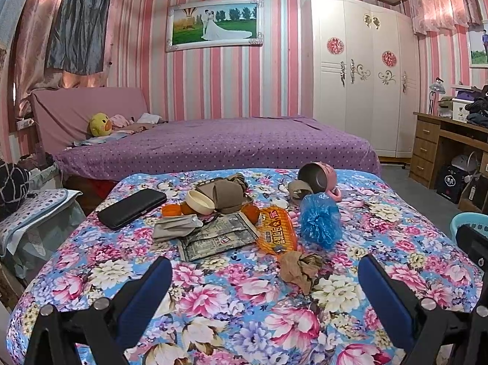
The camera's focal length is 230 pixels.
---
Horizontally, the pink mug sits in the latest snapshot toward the right.
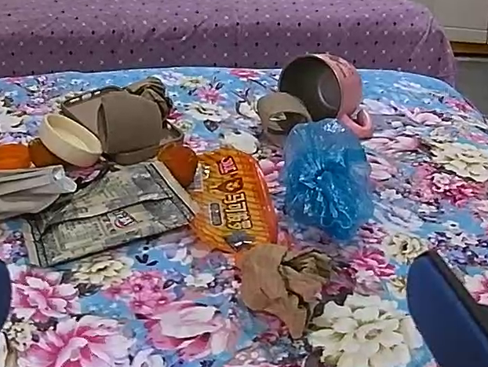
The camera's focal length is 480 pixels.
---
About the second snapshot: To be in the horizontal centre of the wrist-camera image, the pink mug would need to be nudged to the left.
